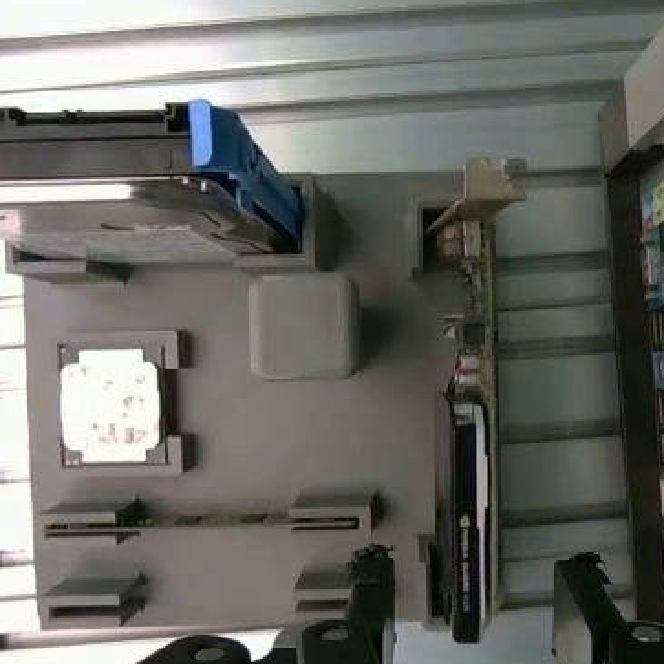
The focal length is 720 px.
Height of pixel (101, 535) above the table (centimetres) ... 3.3
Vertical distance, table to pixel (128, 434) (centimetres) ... 2.4
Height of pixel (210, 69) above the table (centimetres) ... 0.0
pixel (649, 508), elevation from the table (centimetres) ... 1.8
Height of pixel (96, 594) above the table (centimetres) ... 3.0
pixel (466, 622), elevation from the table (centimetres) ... 7.9
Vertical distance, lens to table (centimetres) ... 33.9
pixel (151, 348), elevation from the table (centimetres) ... 2.1
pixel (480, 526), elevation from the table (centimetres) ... 8.2
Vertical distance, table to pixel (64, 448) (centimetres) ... 2.3
